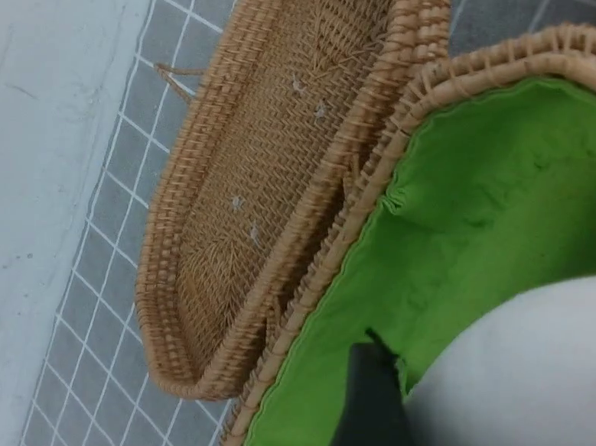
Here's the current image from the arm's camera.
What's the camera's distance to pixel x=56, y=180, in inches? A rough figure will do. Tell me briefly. The distance between the lens and pixel x=56, y=180 is 22 in.
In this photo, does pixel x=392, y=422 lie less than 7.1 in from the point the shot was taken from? Yep.
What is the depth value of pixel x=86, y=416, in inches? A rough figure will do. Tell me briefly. Seen from the camera, pixel x=86, y=416 lies at a depth of 24 in.
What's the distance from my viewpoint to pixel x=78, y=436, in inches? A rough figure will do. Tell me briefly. From where the picture was taken, pixel x=78, y=436 is about 24 in away.
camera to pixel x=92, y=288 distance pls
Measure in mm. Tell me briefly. Pixel x=92, y=288 lies at roughly 596 mm from the camera.
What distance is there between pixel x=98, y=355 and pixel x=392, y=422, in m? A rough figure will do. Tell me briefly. Pixel x=392, y=422 lies at a distance from pixel x=98, y=355 of about 0.54 m.
